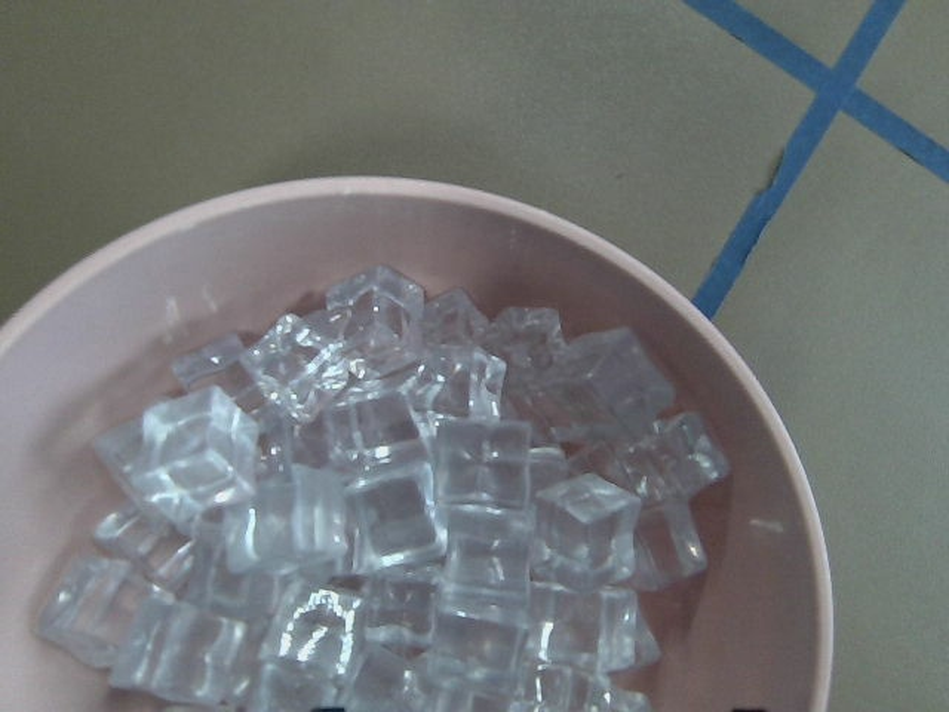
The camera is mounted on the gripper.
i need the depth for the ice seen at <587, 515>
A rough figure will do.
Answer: Around 18 cm.
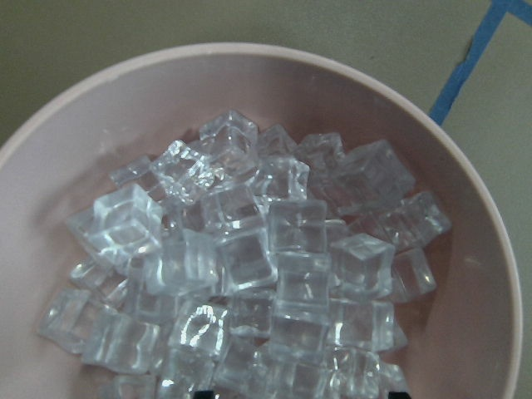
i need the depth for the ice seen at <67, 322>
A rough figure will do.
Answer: Around 17 cm.
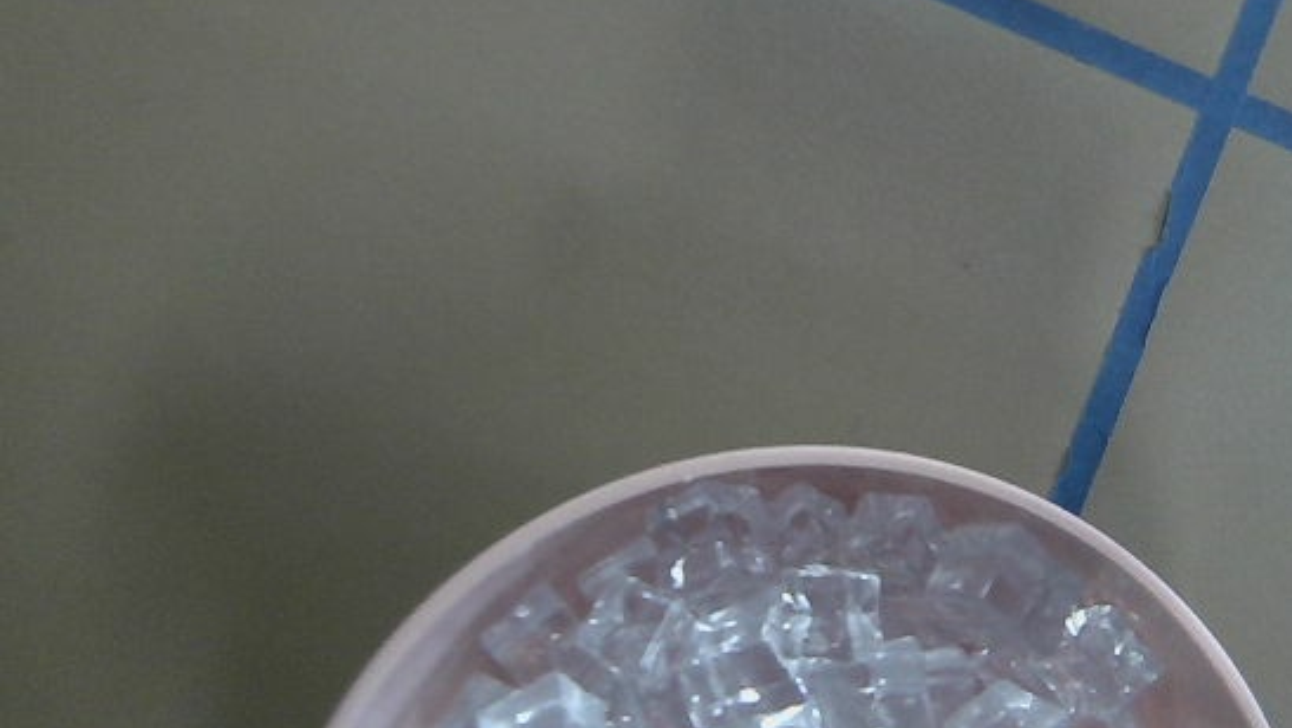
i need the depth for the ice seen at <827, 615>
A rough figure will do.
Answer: Around 24 cm.
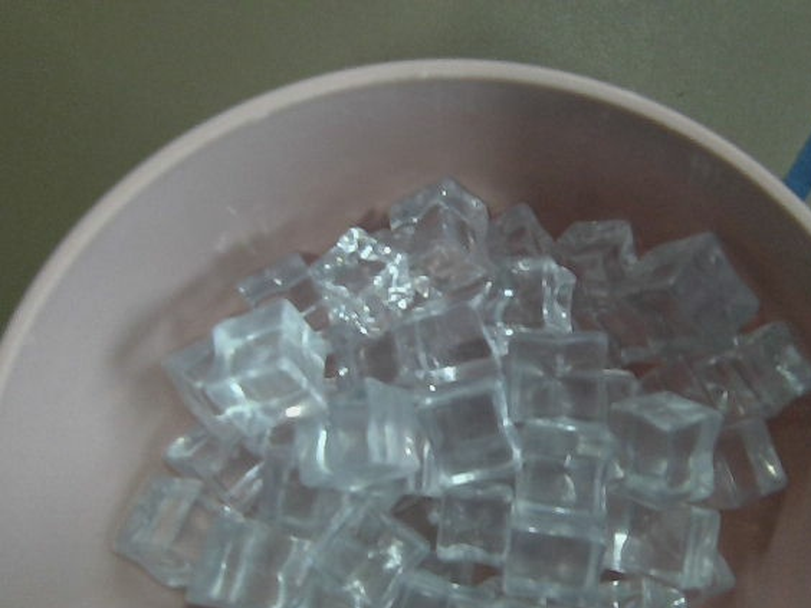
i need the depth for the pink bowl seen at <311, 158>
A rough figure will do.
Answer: Around 15 cm.
